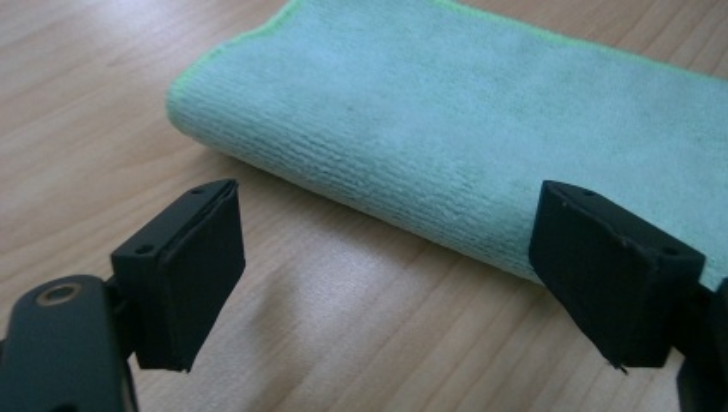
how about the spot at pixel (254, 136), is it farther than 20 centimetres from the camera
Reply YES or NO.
NO
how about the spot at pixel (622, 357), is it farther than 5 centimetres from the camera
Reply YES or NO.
YES
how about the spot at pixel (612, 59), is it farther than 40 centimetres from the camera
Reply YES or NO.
NO
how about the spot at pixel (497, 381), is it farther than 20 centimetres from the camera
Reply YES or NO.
NO
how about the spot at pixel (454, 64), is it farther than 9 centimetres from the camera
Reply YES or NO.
YES
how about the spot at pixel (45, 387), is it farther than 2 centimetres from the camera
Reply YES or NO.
YES
